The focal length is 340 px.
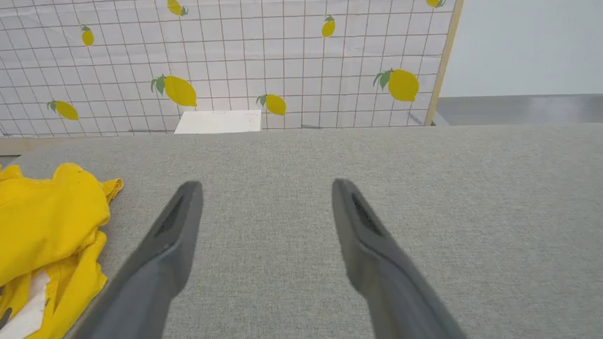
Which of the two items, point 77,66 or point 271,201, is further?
point 77,66

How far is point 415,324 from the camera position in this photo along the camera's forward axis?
66mm

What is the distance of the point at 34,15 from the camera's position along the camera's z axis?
2.392 ft

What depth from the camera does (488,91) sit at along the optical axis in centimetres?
118.3

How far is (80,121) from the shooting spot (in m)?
0.908

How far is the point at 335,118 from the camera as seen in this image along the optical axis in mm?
977

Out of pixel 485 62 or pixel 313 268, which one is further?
pixel 485 62

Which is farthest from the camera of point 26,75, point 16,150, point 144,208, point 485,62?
point 485,62

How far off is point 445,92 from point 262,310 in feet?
3.653

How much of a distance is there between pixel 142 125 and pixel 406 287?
99.8 cm

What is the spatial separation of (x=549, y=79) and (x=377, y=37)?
2.251 feet

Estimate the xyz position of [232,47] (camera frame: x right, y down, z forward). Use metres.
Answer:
(-0.170, -0.305, 0.829)

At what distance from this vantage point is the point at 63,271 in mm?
218

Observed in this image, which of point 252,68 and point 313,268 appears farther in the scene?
point 252,68

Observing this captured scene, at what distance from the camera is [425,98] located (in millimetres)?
961

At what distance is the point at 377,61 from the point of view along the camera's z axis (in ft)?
2.913

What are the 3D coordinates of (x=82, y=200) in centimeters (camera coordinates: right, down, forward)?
(-17.0, 2.4, 24.5)

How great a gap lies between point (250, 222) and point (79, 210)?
0.134m

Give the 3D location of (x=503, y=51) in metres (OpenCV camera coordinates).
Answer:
(0.606, -0.357, 1.103)

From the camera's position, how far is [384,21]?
0.831m

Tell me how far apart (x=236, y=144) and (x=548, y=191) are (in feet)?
1.023

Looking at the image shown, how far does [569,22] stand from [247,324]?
4.224 ft

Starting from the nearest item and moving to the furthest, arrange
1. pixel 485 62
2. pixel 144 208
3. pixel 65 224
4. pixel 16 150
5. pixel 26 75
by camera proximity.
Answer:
pixel 65 224 < pixel 144 208 < pixel 26 75 < pixel 16 150 < pixel 485 62
